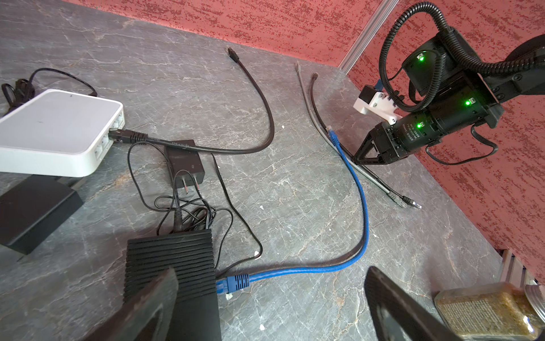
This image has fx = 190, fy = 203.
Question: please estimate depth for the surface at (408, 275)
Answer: around 0.310 m

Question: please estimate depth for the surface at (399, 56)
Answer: around 0.649 m

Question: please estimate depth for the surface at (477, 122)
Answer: around 0.270 m

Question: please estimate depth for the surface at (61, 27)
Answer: around 0.292 m

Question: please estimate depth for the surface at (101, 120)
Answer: around 0.203 m

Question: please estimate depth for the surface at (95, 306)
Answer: around 0.152 m

